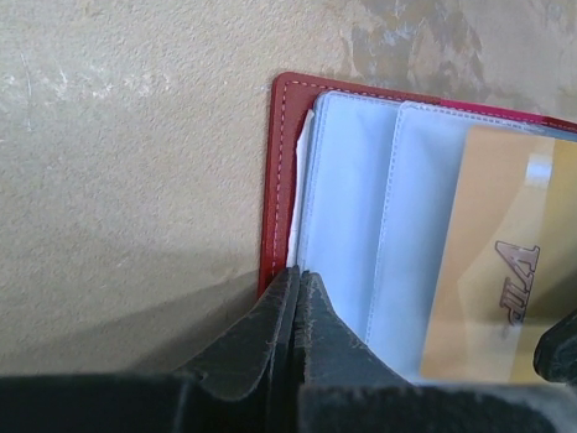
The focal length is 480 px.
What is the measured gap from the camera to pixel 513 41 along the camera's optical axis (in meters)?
0.25

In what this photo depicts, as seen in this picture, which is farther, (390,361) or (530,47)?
(530,47)

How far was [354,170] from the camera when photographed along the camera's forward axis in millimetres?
150

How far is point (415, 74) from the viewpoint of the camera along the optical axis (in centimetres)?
19.4

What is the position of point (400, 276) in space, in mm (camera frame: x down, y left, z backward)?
(19, -36, -155)

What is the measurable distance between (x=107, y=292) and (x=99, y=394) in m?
0.09

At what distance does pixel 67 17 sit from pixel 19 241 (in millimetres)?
48

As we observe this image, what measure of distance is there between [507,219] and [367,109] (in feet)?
0.19

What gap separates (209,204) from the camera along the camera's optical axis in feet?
0.44

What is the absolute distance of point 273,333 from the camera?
0.10m

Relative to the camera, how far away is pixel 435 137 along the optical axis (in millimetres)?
150

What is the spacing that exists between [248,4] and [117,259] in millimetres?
78

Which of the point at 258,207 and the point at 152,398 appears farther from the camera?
the point at 258,207

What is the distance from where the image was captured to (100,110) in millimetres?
112

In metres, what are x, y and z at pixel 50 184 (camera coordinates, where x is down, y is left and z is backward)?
(-0.007, 0.051, -0.106)

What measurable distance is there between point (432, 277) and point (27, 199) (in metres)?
0.12

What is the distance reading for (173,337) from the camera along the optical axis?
0.426ft

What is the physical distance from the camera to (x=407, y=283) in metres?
0.15

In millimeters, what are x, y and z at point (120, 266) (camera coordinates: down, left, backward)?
(12, 40, -118)

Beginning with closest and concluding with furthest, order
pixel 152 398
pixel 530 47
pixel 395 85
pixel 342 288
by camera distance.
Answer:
pixel 152 398 → pixel 342 288 → pixel 395 85 → pixel 530 47

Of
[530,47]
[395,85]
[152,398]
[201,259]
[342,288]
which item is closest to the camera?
[152,398]

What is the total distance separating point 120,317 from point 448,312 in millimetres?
99

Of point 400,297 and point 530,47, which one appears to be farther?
point 530,47
